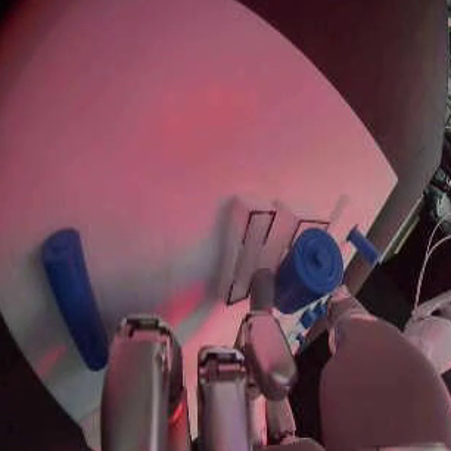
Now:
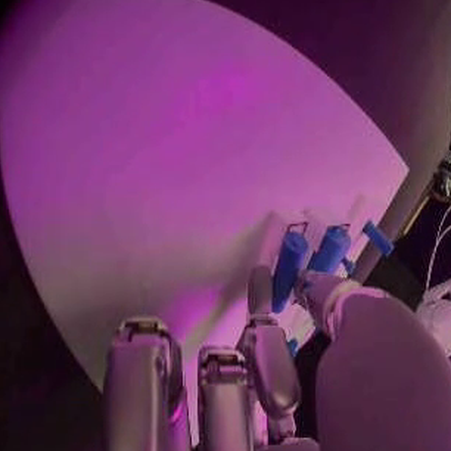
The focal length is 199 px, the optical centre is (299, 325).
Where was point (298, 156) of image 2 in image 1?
[270, 139]
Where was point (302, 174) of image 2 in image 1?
[276, 161]
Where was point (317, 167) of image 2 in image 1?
[294, 155]
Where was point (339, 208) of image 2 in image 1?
[322, 208]
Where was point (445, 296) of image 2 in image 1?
[435, 313]
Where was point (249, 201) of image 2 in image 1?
[213, 182]
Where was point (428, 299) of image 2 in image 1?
[417, 316]
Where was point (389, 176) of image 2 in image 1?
[378, 183]
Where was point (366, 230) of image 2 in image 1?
[352, 237]
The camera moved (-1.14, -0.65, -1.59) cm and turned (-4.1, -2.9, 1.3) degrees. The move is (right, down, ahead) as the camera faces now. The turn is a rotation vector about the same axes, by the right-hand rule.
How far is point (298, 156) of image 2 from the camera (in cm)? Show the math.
Same point in image 1: (270, 139)
Lens distortion: too large to triangulate
Depth ≈ 9.3 cm
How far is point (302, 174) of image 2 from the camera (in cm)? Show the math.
Same point in image 1: (276, 161)
Lens distortion: too large to triangulate
Depth ≈ 10.5 cm
